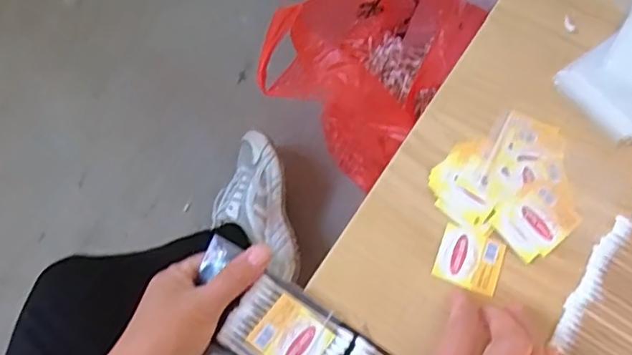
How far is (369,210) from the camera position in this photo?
404 millimetres

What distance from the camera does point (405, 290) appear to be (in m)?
0.382

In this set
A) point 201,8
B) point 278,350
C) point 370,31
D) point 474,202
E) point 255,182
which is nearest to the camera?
point 278,350

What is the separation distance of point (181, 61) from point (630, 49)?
0.799m

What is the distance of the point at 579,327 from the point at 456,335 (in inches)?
3.80

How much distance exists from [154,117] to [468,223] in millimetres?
716

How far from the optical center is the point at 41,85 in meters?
1.028

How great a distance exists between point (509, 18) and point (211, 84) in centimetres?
66.8

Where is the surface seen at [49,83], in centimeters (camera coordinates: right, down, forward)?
(-47.7, -16.9, 102.2)

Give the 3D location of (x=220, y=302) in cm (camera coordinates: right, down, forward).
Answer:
(-5.9, 7.7, 35.3)

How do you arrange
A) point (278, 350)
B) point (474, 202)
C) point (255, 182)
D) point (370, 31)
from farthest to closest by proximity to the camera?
point (370, 31)
point (255, 182)
point (474, 202)
point (278, 350)

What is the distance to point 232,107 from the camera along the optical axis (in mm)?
1002

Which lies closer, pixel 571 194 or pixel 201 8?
pixel 571 194

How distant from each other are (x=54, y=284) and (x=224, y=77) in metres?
0.615

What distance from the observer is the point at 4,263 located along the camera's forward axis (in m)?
0.942

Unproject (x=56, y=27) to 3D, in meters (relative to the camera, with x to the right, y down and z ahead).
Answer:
(-0.496, -0.287, 1.088)

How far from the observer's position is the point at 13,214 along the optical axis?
0.962 metres

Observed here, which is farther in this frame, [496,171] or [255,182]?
[255,182]

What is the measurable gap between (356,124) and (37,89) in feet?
1.899

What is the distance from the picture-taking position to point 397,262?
39.0 centimetres

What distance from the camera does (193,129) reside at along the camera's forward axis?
3.220 feet

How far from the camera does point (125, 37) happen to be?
1.067m

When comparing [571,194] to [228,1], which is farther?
[228,1]
